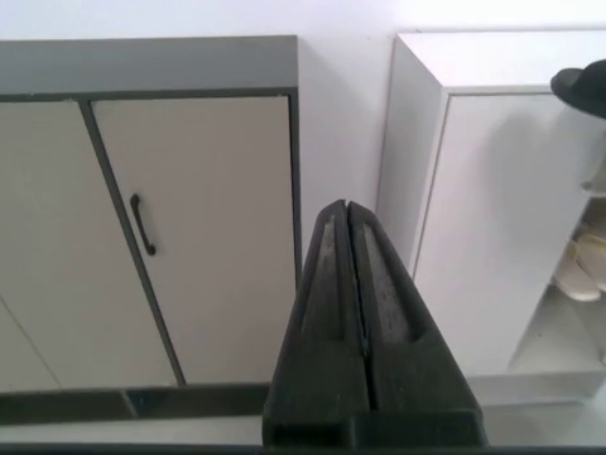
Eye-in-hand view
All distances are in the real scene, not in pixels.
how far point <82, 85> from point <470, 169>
50.4 cm

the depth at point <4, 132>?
52.5 cm

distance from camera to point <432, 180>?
57.2 cm

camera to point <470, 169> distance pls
56.3 cm

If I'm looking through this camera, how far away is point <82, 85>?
51.5 cm

